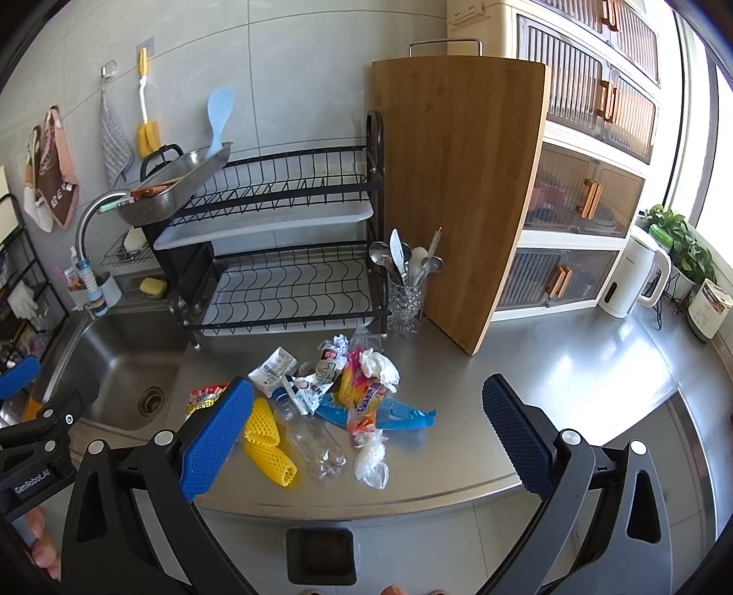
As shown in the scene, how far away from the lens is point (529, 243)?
44.7 centimetres

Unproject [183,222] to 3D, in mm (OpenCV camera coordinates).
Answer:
(-316, -136, 398)

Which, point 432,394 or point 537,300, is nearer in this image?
point 432,394

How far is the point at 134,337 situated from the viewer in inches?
27.30

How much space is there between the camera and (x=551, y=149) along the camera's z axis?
1.069ft

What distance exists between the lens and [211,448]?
0.073 m

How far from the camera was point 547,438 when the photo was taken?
0.215 feet

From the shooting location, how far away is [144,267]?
0.666m

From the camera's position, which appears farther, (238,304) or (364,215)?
(238,304)

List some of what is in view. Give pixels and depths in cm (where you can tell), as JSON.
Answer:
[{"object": "crumpled clear bag", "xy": [372, 465]}, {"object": "full blue wrapper", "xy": [394, 417], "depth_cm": 37.9}]

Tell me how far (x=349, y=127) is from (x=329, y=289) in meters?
0.353

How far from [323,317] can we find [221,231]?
225 mm

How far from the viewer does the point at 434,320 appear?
57.3cm

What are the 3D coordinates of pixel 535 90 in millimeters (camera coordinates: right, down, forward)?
(192, -239, 207)

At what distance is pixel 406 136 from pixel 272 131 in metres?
0.284

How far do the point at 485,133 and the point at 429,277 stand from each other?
29.3cm

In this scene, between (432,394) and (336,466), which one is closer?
(336,466)

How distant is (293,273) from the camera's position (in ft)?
2.135
